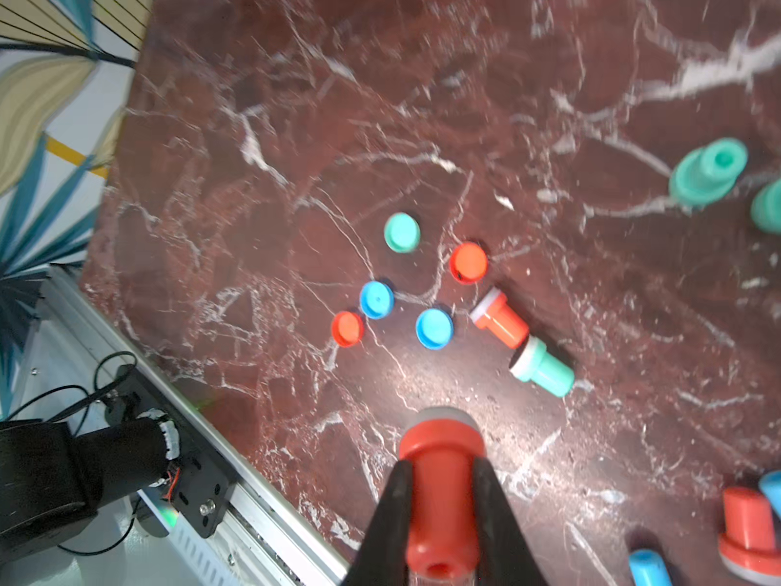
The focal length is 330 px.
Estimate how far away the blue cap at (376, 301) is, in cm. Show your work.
Actual size ≈ 2.7 cm
Edges: (372, 318), (381, 283)
Size in pixels = sqrt((381 - 372)^2 + (318 - 283)^2) = 36 px
Distance = focal length * actual size / size in pixels = 330 * 2.7 / 36 = 24.8 cm
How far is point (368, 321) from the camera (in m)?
0.27
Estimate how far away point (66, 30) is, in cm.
37.7
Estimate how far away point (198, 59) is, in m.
0.34
